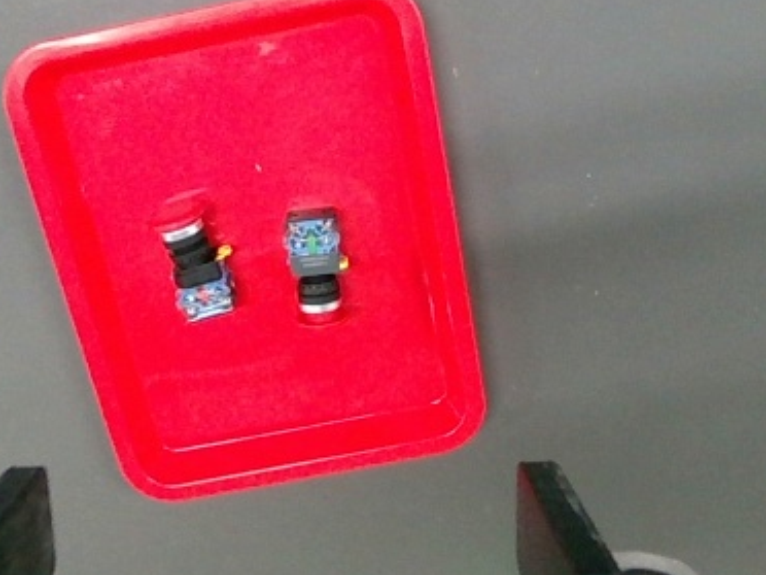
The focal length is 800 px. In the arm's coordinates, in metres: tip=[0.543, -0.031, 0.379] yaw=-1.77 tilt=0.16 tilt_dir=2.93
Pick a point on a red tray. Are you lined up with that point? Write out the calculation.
Red tray: pixel (260, 108)
Going straight down, the gripper lands at: (322, 168)
Offset right in the picture ≈ -0.039 m
Offset up in the picture ≈ 0.041 m
Picture right, in the arm's axes = (cos(yaw), sin(yaw)) = (cos(-1.77), sin(-1.77)) = (-0.198, -0.980)
Picture up, in the arm's axes = (-sin(yaw), cos(yaw)) = (0.980, -0.198)
Move = offset right × picture right + offset up × picture up = -0.039 × (-0.198, -0.980) + 0.041 × (0.980, -0.198) = (0.048, 0.030) m
Target = tip + move = (0.543, -0.031) + (0.048, 0.030) = (0.591, -0.001) m
Distance to move = √(0.048² + 0.030²) = 0.057 m
Lined up (within 0.02 m)? 0.057 ≥ 0.02, so no
